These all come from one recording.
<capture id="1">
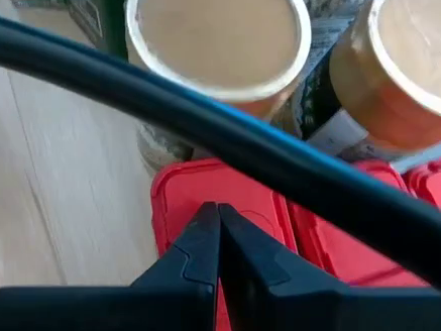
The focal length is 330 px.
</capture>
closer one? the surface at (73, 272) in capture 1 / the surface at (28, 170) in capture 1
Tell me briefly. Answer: The surface at (73, 272) in capture 1 is closest.
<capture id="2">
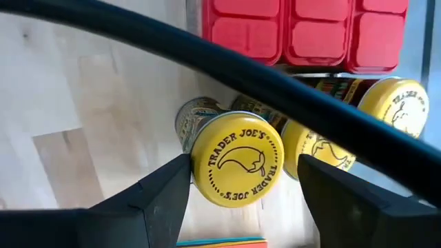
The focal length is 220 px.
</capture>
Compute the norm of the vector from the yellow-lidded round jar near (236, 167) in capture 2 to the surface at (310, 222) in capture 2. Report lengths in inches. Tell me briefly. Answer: It comes to 11.5 inches.
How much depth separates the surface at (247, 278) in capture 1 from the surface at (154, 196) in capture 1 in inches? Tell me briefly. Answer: Around 1.7 inches, I think.
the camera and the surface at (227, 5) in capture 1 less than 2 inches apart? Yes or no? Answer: no
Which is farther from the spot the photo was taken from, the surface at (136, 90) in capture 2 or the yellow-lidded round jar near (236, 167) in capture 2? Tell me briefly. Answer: The surface at (136, 90) in capture 2, by depth.
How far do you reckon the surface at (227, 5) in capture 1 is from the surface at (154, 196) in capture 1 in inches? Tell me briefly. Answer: Best guess: 2.5 inches.
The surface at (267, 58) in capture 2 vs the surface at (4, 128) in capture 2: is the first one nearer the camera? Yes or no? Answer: yes
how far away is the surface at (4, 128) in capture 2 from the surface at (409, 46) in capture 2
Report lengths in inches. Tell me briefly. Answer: Somewhere around 19.7 inches.
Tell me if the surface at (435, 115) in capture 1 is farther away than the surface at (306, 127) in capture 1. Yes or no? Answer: no
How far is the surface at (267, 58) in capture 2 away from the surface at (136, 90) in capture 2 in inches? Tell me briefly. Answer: Just about 6.0 inches.
